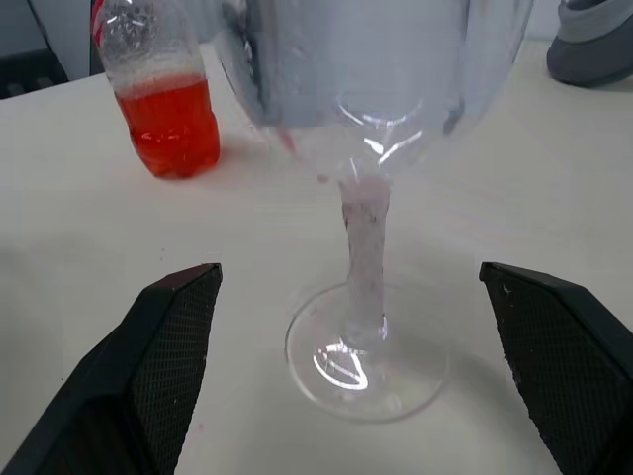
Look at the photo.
3D dist the stem at [365, 246] to pixel [574, 354] = 7.1 cm
3D dist pixel [604, 354] to pixel [617, 332] = 0.6 cm
3D dist pixel [368, 290] to pixel [613, 39] = 36.1 cm
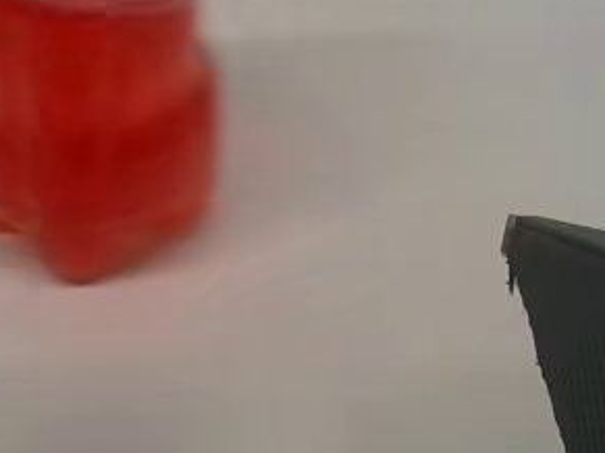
3D dist pixel [82, 302] to pixel [59, 298] = 0.5 cm
3D dist pixel [566, 383] to pixel [115, 312] = 10.4 cm
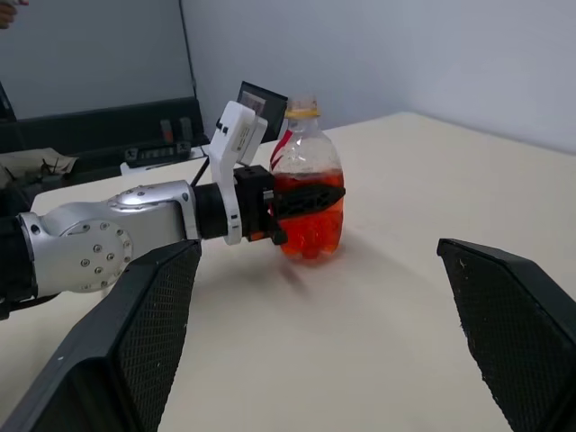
3D dist the bottle at [315, 232] to pixel [555, 336] = 28.5 cm
3D dist pixel [478, 361] to pixel [547, 417] = 2.2 cm
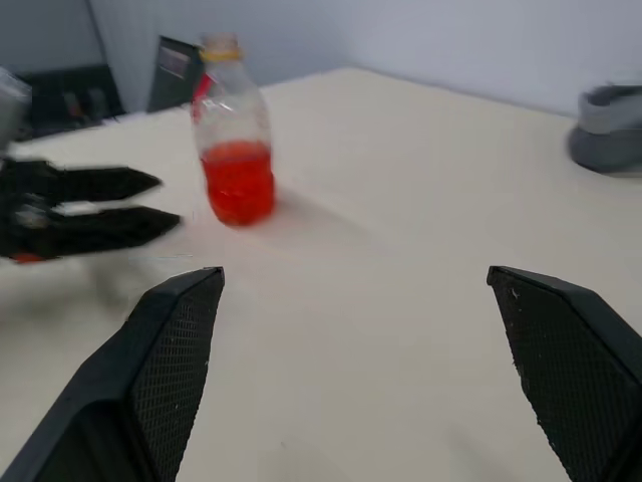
3D dist pixel [591, 356] to the bottle at [234, 141] = 29.6 cm
3D dist pixel [539, 373] to pixel [272, 213] = 32.5 cm
